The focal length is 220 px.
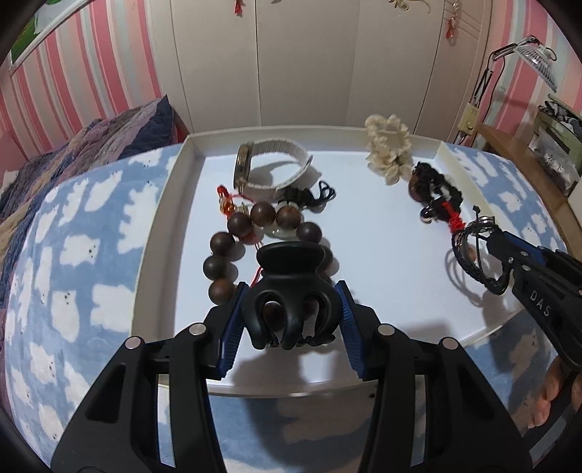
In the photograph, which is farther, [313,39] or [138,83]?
[138,83]

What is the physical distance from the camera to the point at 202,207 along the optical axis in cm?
20.1

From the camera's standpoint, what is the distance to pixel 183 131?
0.871 m

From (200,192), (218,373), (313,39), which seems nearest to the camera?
(218,373)

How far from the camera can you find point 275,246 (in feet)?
0.334

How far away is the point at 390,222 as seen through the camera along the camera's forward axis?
0.199m

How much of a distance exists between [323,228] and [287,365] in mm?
114

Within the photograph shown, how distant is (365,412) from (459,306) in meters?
0.121

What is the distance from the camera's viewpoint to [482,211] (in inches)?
7.36

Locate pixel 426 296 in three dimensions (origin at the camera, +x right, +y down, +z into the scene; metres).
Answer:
(0.112, 0.053, 0.157)

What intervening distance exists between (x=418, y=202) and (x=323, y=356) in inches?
7.24

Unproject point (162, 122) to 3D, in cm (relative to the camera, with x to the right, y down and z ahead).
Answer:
(-52.4, -44.9, 72.4)

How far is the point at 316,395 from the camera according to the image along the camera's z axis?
0.118 meters

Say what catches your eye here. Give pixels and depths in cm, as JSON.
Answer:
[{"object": "purple patterned quilt", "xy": [108, 134], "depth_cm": 75.4}]

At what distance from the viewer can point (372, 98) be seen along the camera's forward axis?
33.78 inches

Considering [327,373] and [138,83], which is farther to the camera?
[138,83]

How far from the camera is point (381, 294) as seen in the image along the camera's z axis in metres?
0.160

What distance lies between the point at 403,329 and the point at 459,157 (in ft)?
1.015
